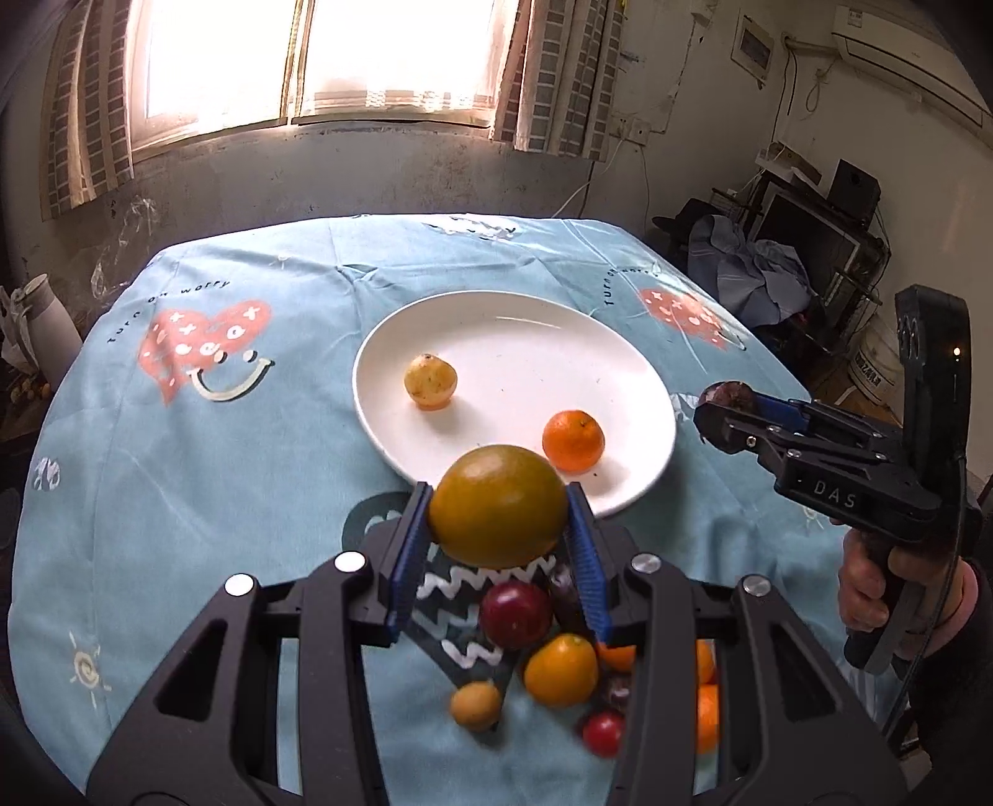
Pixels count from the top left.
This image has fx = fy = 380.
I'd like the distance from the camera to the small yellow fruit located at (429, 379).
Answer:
27 centimeters
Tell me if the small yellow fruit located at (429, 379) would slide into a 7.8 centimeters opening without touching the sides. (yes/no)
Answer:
Yes
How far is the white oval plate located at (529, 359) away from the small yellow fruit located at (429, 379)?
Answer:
11 centimeters
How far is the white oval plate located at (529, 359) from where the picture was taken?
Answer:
35 centimeters
